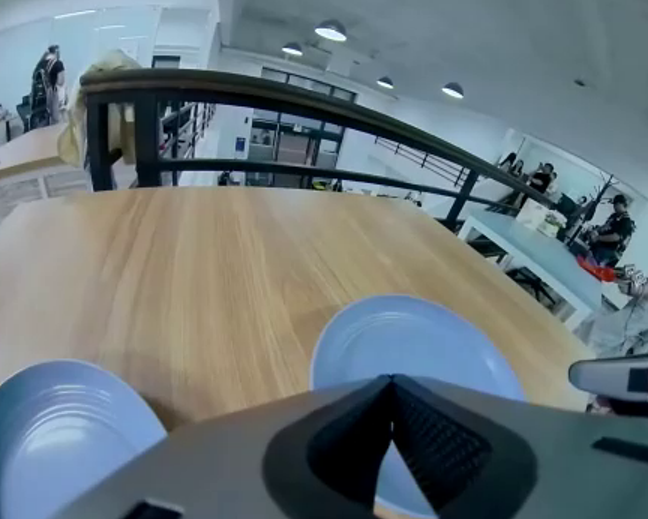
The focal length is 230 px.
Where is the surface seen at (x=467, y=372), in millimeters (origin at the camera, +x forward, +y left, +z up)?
(224, -172, -145)

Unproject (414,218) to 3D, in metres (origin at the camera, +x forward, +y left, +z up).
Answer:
(0.662, -0.280, 0.133)

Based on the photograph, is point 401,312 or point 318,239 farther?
point 318,239

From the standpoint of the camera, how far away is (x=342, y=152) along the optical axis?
21.967 ft

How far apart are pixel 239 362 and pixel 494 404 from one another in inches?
8.94

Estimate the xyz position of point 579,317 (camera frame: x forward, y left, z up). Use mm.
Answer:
(509, -984, -231)

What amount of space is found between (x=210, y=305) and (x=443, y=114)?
6.91 metres

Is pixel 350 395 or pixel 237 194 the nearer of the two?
pixel 350 395

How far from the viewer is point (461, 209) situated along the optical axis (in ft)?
3.68

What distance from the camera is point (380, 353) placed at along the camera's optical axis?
0.23 m

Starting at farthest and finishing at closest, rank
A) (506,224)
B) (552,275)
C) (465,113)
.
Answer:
(465,113), (506,224), (552,275)

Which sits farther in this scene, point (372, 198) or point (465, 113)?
point (465, 113)

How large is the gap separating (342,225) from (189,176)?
2.25 metres

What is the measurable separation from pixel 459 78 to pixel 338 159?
4.08 meters

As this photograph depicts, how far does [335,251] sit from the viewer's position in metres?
0.42

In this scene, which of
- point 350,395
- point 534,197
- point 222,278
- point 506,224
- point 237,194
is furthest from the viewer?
point 534,197

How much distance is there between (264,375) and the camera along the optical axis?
21.5cm

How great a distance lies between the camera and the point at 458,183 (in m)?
4.94

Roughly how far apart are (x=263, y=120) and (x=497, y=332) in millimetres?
7013

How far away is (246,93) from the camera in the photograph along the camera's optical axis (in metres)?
0.52

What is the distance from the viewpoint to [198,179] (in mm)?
2246

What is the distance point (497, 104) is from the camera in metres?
3.54

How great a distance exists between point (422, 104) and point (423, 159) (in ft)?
5.74
